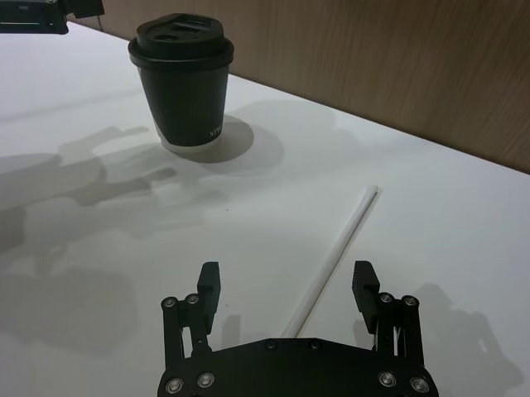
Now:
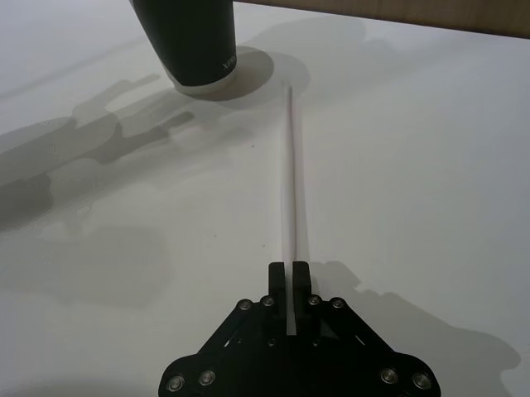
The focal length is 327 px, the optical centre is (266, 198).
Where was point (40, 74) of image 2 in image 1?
[31, 107]
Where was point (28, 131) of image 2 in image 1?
[9, 162]
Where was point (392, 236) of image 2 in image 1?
[340, 308]
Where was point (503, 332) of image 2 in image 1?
out of view
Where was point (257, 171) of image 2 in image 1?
[229, 234]
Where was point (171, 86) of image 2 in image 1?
[158, 141]
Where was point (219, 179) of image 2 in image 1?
[193, 237]
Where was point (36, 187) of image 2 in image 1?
[10, 219]
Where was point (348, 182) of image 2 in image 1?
[307, 254]
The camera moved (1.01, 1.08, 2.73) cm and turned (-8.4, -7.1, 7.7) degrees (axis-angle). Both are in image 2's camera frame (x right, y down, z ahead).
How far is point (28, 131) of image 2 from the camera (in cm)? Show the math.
Same point in image 1: (9, 162)
Lens distortion: small
With the camera's turn undone = (9, 162) rotated by (8.4, 7.1, -7.7) degrees = (60, 148)
Parallax in x = 60 - 28 = 32 px
Pixels from centre = 60 - 266 = -206 px
Depth = (focal length * move right - pixels from centre * move ahead) / parallax = (327 * 1.01 - (-206) * 2.73) / 32 = (330.27 - (-562.38)) / 32 = 892.65 / 32 = 27.9 cm
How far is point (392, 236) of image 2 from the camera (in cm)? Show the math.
Same point in image 1: (340, 308)
Lens distortion: small
With the camera's turn undone = (340, 308) rotated by (8.4, 7.1, -7.7) degrees = (392, 247)
Parallax in y = 247 - 236 = 11 px
Pixels from centre = 247 - 198 = 49 px
Depth = (focal length * move down - pixels from centre * move ahead) / parallax = (327 * 1.08 - 49 * 2.73) / 11 = (353.16 - 133.77) / 11 = 219.39 / 11 = 19.9 cm
